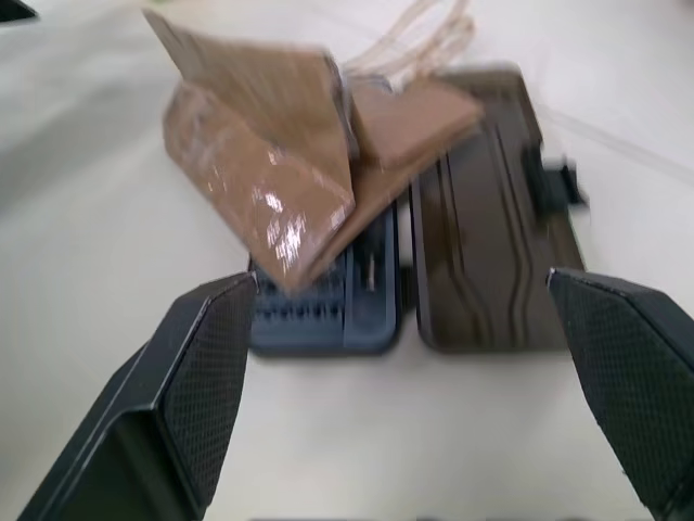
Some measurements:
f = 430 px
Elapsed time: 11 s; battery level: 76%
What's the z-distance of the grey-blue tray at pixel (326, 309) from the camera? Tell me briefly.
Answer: 21 cm or so.
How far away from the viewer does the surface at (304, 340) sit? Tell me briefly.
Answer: 20 cm or so.
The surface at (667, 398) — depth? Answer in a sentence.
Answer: It's 6 cm away.
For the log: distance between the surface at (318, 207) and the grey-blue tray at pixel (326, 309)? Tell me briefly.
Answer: Estimated: 5 cm.
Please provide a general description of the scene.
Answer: An open hinged plastic case lies on a pale surface, with a dark blue compartmented half and a translucent lid. A folded, glossy brown item rests partly across the case, and some pale cord-like strands lie behind it. Two black gripper fingers with textured inner faces extend into view from either side.
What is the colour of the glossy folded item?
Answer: The glossy folded item is brown.
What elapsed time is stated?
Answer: The stated elapsed time is 11 s.
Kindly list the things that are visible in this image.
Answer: The visible things include an open plastic case, a folded brown item, pale cord-like strands, a pale surface and two black gripper fingers.
